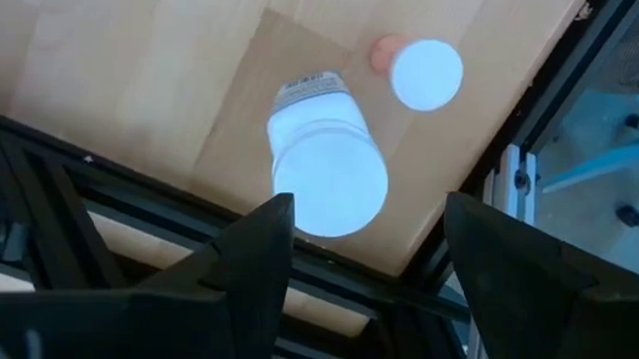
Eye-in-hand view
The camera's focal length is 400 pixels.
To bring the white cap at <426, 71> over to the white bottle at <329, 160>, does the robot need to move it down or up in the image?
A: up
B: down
B: down
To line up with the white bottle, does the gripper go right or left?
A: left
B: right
A: left
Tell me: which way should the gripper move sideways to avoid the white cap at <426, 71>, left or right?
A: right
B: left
B: left
